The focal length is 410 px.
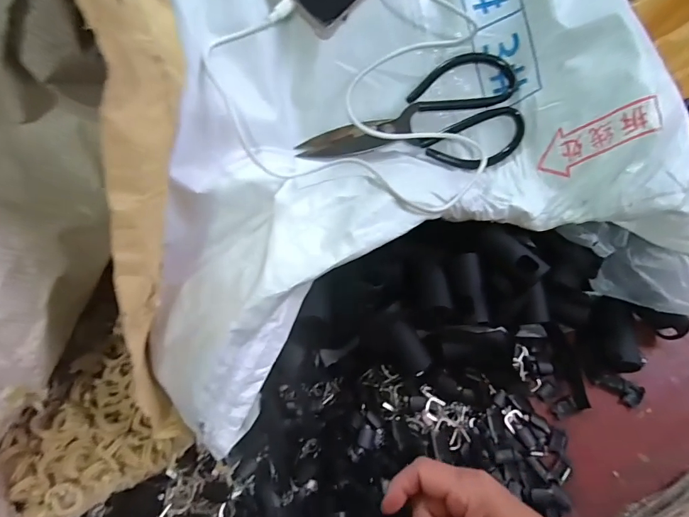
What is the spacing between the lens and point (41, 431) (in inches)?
13.46

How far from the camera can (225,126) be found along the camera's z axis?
341 mm

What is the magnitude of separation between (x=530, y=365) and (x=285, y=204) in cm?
27.2

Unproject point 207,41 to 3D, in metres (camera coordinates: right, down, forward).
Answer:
(-0.106, -0.169, 0.325)

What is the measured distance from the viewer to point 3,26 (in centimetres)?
22.4

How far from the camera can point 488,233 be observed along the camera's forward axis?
0.36 metres

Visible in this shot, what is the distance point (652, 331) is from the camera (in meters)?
0.39

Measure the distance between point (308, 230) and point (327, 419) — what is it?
0.16 m

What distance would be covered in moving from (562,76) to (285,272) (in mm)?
292

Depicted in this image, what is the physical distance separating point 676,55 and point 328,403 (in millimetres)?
453

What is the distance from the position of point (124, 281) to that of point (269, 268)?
86 mm

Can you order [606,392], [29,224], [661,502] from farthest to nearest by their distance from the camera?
[606,392], [661,502], [29,224]

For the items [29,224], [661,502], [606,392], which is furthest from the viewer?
[606,392]

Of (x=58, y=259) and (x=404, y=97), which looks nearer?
(x=58, y=259)

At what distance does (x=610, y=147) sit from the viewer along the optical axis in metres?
0.34

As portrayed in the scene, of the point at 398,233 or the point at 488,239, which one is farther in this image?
the point at 488,239

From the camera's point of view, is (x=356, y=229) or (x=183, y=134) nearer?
(x=356, y=229)

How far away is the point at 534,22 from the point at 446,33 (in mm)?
77

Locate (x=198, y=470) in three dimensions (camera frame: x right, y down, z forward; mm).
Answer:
(-121, 176, 350)

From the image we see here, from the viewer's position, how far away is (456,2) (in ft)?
1.18

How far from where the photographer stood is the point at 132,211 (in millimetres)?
220

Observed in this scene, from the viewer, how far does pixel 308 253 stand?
28.2 centimetres

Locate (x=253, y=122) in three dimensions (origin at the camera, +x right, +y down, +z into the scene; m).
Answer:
(-0.078, -0.116, 0.358)
